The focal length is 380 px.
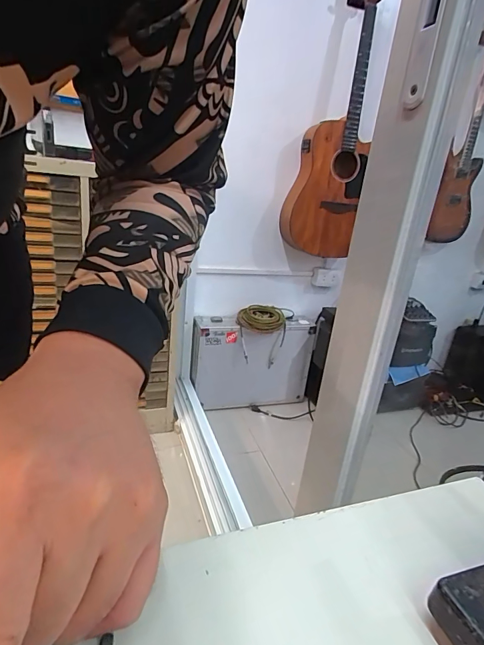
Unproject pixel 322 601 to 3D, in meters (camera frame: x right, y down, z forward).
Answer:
(0.040, 0.138, 0.191)

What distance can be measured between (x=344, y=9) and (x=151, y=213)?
152.9 centimetres

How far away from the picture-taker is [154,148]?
1.002 ft

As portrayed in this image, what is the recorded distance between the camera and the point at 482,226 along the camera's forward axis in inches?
76.52

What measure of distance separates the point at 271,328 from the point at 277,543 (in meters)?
1.362

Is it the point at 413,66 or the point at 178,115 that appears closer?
the point at 178,115

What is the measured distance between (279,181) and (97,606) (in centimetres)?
159.3

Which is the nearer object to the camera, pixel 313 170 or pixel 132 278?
pixel 132 278

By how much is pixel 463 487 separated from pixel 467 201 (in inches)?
76.36

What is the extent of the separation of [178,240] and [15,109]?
13.6 cm

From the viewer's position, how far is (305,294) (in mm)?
1774

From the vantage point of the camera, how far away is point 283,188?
5.146 feet

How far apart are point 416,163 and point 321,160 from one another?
119.7 cm

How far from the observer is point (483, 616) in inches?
6.52

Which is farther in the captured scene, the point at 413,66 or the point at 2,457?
the point at 413,66

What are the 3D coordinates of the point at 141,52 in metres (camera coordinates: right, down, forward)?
(-0.065, -0.174, 0.249)

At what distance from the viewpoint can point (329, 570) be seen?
206mm

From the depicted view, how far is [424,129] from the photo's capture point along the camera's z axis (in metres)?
0.362

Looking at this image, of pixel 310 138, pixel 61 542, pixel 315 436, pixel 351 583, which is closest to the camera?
pixel 61 542

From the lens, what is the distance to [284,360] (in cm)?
171.5

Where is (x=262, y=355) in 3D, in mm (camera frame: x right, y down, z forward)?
(87, 141, 1646)

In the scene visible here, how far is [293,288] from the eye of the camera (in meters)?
1.654

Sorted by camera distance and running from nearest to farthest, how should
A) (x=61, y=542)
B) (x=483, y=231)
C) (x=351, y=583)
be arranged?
(x=61, y=542) < (x=351, y=583) < (x=483, y=231)
